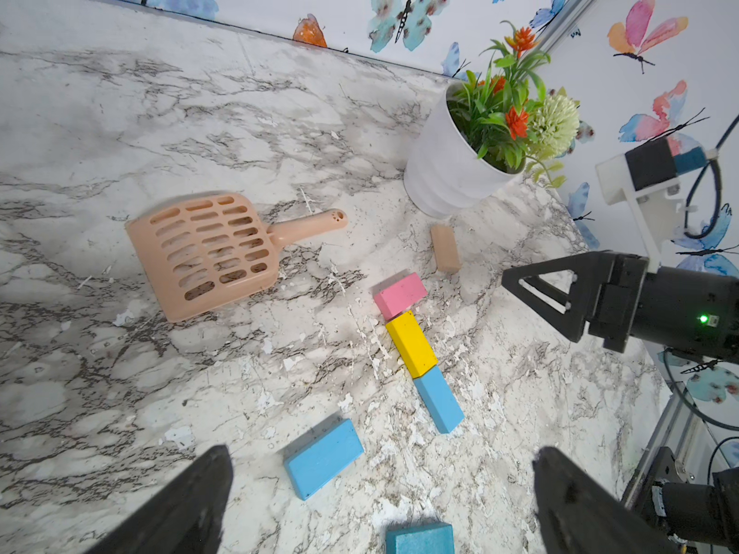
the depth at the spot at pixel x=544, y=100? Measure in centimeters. ~33.3 cm
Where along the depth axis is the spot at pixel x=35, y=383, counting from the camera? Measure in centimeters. ~20.0 cm
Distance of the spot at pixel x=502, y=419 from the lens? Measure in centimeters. ~35.7 cm
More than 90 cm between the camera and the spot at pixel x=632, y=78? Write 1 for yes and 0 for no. 0
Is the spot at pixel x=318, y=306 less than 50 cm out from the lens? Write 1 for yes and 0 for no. 1
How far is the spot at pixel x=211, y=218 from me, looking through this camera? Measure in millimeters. ~266 mm
